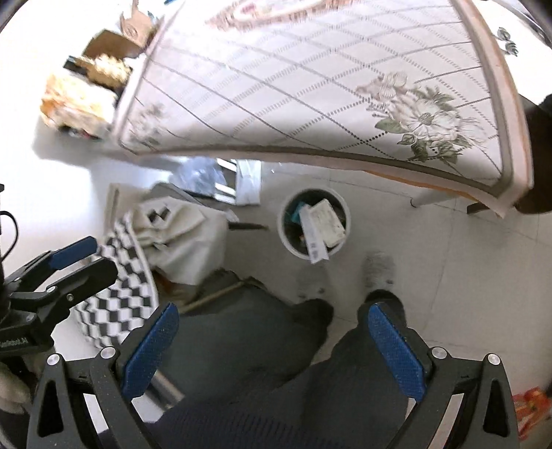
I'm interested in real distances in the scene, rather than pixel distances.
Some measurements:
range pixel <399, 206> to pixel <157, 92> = 95.8 cm
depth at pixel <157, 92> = 44.2 cm
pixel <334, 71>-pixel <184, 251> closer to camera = pixel <334, 71>
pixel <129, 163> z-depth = 81.0 cm
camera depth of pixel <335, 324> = 94.3 cm
